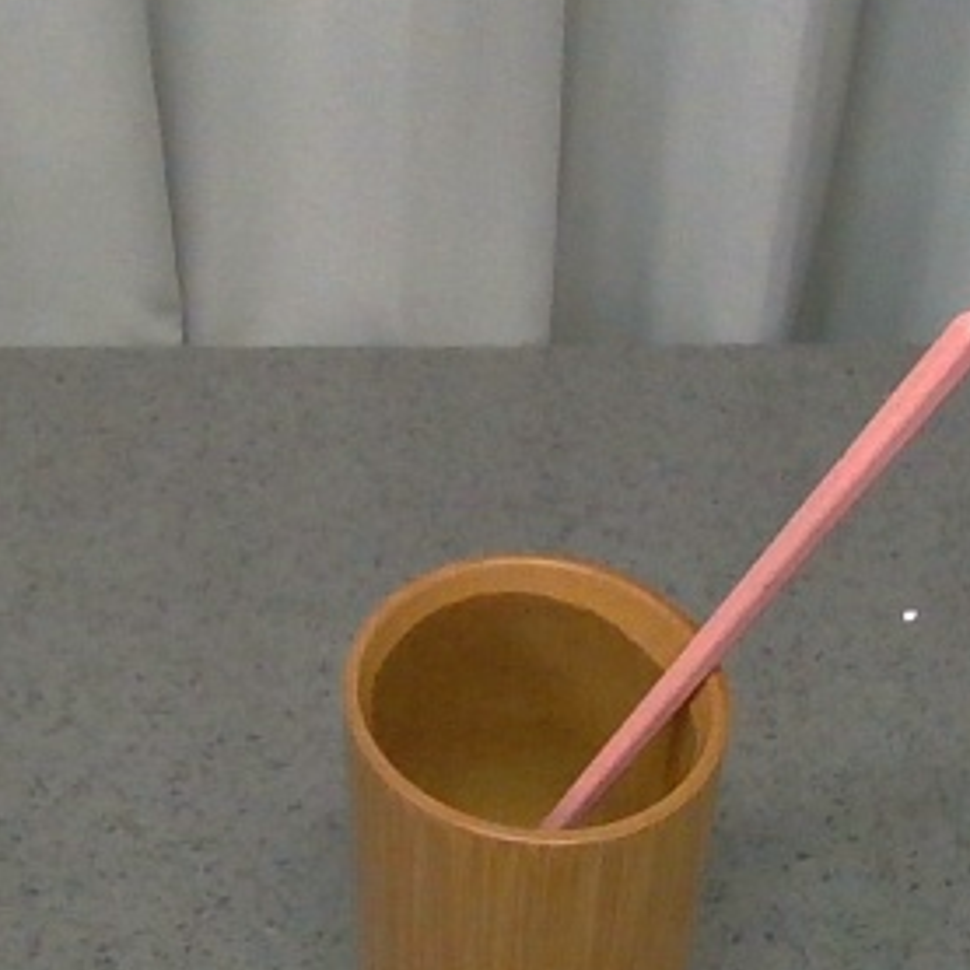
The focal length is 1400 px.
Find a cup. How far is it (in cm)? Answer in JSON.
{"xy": [520, 947], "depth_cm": 28.4}
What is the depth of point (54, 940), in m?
0.385
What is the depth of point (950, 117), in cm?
62.8
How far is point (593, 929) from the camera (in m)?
0.283
